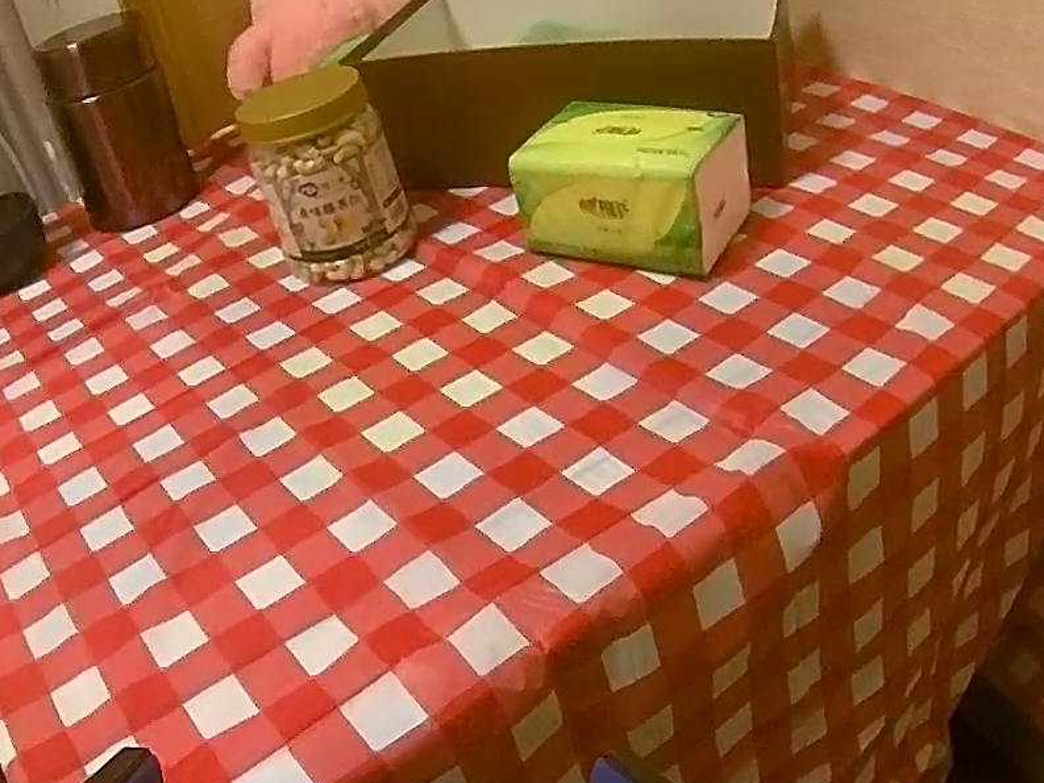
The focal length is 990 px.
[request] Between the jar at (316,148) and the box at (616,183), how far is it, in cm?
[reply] 20.5 cm
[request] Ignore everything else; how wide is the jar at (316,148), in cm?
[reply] 9.2 cm
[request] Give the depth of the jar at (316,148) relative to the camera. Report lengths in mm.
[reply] 634 mm
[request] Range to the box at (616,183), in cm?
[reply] 57.2 cm
